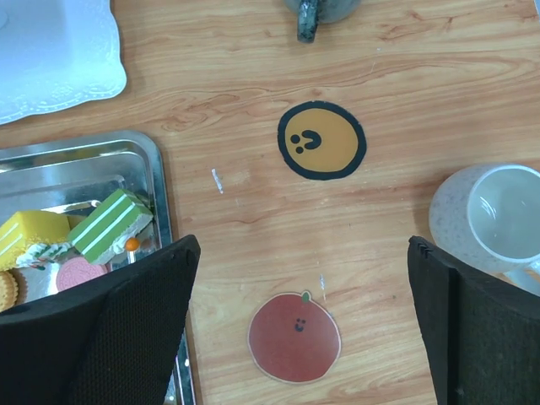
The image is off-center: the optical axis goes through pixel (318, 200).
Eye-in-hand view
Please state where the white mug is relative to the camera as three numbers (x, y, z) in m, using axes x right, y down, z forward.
(0.174, 0.017, 0.352)
